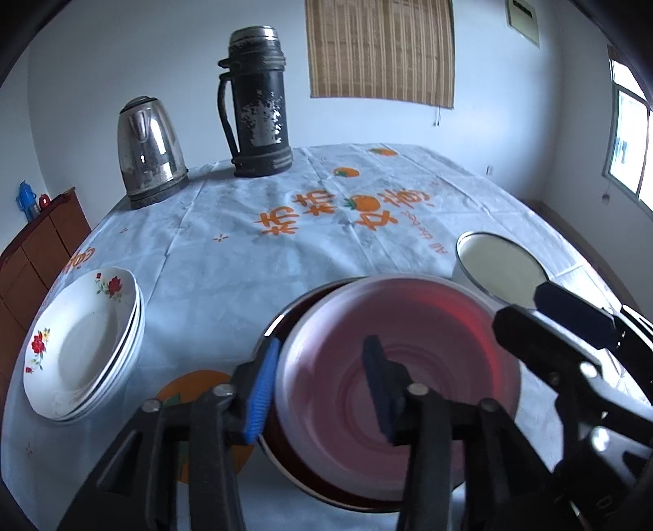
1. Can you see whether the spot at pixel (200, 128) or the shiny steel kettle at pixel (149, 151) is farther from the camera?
the spot at pixel (200, 128)
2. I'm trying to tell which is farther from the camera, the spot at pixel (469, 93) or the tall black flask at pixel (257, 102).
the spot at pixel (469, 93)
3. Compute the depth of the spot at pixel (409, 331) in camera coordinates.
14.0 centimetres
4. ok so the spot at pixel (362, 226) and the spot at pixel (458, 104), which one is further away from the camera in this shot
the spot at pixel (458, 104)
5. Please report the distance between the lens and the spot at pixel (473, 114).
152.0 centimetres
